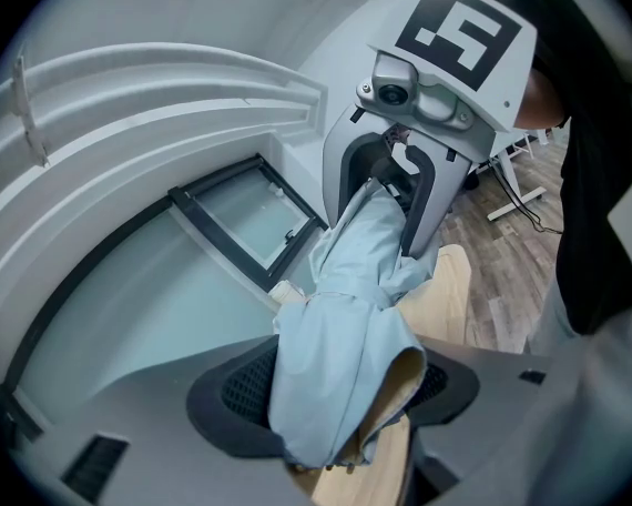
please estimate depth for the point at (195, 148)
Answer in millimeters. 803 millimeters.
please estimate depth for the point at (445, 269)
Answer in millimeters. 342 millimeters.
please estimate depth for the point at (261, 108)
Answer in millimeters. 1173 millimeters.
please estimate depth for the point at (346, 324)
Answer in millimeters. 79 millimeters.
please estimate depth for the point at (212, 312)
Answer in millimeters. 894 millimeters.
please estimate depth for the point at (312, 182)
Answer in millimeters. 1464 millimeters.
